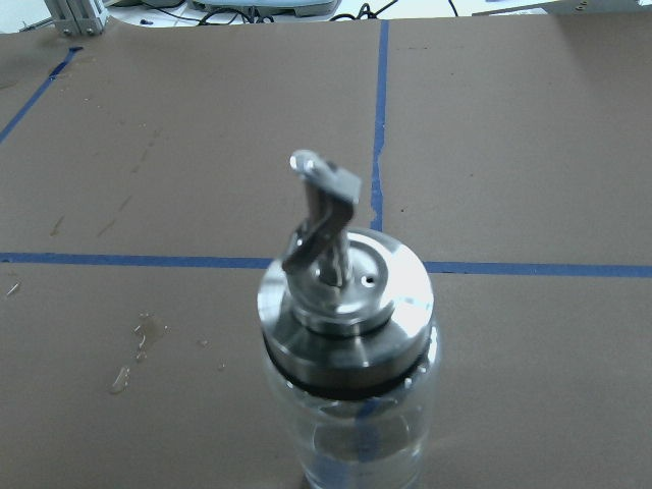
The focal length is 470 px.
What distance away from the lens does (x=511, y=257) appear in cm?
34.6

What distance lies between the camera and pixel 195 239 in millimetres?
381

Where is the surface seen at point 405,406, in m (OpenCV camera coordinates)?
(0.024, 0.050, 0.143)

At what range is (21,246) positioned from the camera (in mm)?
391

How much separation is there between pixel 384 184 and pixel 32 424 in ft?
1.004

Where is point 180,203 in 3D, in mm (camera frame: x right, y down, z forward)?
(-127, -35, 410)

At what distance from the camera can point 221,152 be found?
453 mm

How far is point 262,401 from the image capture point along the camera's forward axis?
0.947 ft

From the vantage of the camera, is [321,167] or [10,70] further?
[10,70]

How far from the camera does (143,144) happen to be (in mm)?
472

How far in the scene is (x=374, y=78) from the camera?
0.519 meters

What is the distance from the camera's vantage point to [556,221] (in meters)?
0.365

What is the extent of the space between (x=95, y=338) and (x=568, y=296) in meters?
0.327

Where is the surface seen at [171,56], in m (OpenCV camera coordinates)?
(-0.193, -0.232, 0.585)

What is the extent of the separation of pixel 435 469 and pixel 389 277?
172 mm

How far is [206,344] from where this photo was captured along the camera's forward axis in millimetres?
317

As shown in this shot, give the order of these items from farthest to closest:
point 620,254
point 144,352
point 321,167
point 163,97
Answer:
point 163,97, point 620,254, point 144,352, point 321,167

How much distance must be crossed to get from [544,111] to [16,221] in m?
0.497

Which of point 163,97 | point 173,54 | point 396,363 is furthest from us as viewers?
point 173,54

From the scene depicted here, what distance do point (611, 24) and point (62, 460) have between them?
0.686m

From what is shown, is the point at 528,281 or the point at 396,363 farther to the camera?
the point at 528,281

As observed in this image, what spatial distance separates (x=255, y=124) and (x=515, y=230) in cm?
27.1

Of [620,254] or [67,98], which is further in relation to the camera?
[67,98]
